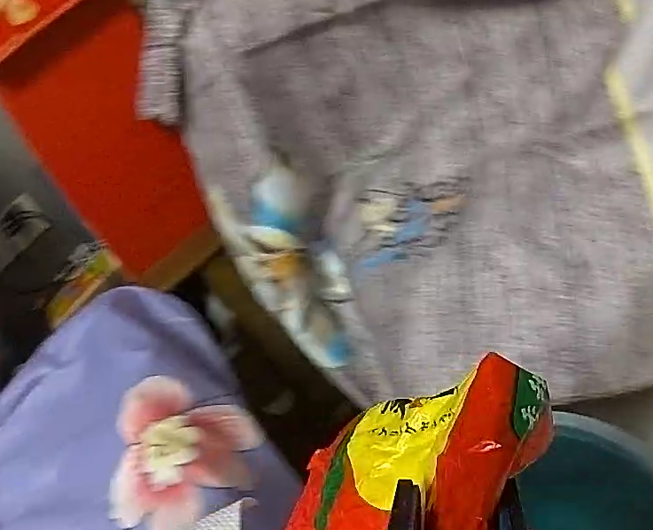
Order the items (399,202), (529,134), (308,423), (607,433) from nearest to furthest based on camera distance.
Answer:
(607,433)
(529,134)
(399,202)
(308,423)

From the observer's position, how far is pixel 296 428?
818 millimetres

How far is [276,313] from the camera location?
0.638 m

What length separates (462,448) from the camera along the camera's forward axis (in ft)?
0.342

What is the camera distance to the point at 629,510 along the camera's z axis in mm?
307

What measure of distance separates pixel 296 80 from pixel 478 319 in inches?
12.74

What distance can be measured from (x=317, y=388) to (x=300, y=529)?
675mm

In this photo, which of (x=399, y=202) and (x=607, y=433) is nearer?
(x=607, y=433)

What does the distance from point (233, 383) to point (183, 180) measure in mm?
303

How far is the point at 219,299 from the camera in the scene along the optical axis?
2.411 feet

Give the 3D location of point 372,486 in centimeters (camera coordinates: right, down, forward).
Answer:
(1.0, 5.6, 13.0)

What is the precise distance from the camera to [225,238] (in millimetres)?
647

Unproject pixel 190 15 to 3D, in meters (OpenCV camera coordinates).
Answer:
(-0.158, -0.269, 0.533)

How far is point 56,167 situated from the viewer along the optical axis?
0.635 meters

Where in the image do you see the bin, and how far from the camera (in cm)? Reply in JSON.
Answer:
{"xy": [611, 510], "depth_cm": 32.6}

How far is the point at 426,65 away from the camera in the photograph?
0.564 metres

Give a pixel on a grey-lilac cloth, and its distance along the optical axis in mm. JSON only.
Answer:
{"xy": [554, 146], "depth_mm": 450}

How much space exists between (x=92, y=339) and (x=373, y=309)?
32.4 cm

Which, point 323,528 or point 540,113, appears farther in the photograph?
point 540,113
